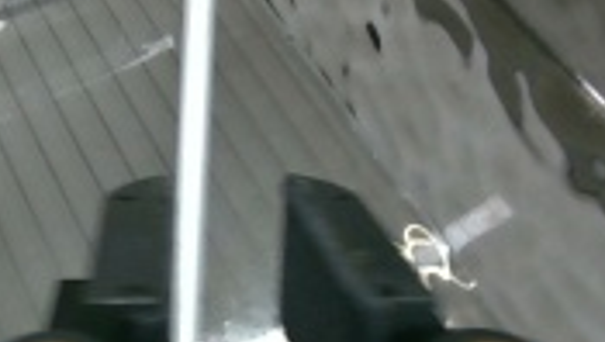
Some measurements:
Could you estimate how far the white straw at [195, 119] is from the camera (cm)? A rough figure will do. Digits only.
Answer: 23
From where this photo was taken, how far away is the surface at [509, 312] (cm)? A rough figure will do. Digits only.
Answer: 20
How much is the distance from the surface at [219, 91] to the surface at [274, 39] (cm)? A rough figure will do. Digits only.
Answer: 3
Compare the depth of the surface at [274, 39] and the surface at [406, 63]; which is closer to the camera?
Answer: surface at [406, 63]
